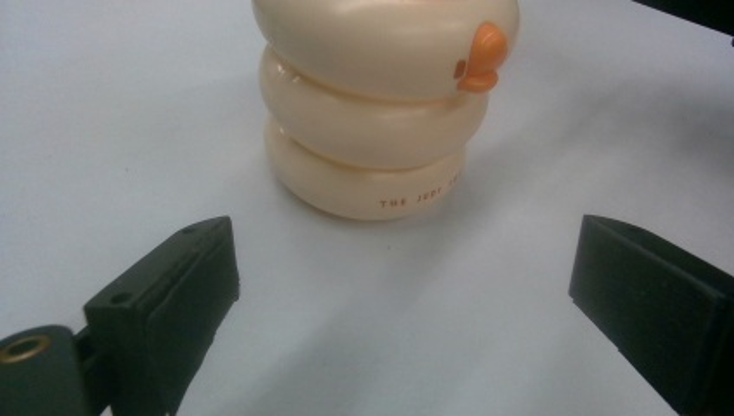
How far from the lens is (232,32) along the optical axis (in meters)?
0.293

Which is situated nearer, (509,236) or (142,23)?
(509,236)

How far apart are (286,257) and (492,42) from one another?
11.5 cm

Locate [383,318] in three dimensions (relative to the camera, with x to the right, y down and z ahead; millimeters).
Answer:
(6, 44, 151)

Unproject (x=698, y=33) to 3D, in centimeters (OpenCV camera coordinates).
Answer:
(38.2, -20.1, 43.2)

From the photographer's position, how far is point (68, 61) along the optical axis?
0.238m

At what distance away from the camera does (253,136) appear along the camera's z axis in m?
0.214

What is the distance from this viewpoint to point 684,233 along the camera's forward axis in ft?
0.681

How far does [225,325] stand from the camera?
0.141 metres

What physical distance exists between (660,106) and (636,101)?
20mm

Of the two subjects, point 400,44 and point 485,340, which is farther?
point 485,340

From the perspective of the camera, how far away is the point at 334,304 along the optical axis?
15.3 centimetres

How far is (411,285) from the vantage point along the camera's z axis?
0.163 m

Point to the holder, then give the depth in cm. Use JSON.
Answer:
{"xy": [381, 104], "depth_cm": 13.2}

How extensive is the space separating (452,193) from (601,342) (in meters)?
0.095

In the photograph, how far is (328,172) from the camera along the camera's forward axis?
6.14 inches

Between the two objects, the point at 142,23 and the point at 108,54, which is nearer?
the point at 108,54

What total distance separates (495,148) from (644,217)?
9.1 centimetres
